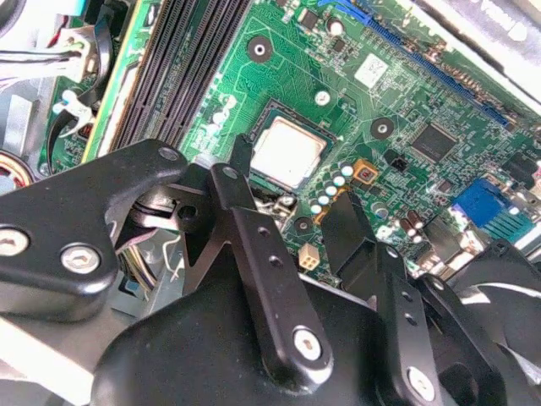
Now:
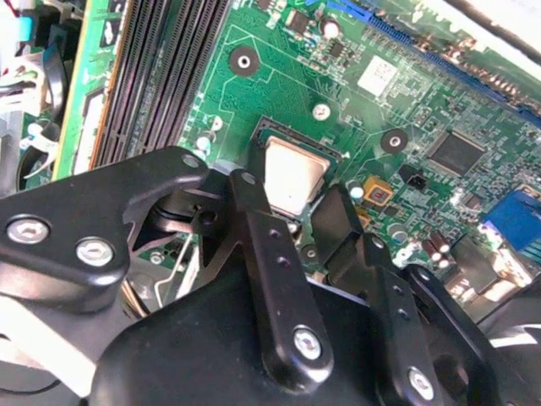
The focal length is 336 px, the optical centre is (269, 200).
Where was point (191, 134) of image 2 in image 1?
[207, 110]
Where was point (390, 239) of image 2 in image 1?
[374, 216]
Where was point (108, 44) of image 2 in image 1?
[149, 24]
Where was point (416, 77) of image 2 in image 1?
[403, 74]
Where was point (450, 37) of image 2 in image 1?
[430, 40]
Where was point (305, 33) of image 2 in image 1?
[314, 29]
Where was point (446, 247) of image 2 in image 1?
[420, 224]
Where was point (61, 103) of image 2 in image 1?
[106, 71]
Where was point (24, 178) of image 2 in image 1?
[53, 140]
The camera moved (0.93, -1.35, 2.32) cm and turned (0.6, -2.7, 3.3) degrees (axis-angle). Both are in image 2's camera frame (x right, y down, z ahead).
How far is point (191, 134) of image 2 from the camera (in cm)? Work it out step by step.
In image 1: (207, 110)
Lens distortion: small
With the camera's turn undone = (207, 110) rotated by (-0.6, 2.7, -3.3) degrees = (218, 118)
Disparity in x = 218 - 191 = 27 px
Pixels from centre = 218 - 269 = -51 px
Depth = (focal length × move right - pixels from centre × move ahead) / disparity = (336 × 0.93 - (-51) × 2.32) / 27 = (312.48 - (-118.32)) / 27 = 430.8 / 27 = 16.0 cm
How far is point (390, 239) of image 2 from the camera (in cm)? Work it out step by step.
In image 1: (374, 216)
Lens distortion: small
With the camera's turn undone = (374, 216) rotated by (-0.6, 2.7, -3.3) degrees = (393, 213)
Disparity in y = 213 - 239 = -26 px
Pixels from centre = 213 - 200 = 13 px
Depth = (focal length × move down - pixels from centre × move ahead) / disparity = (336 × (-1.35) - 13 × 2.32) / (-26) = (-453.6 - 30.16) / (-26) = -483.76 / (-26) = 18.6 cm
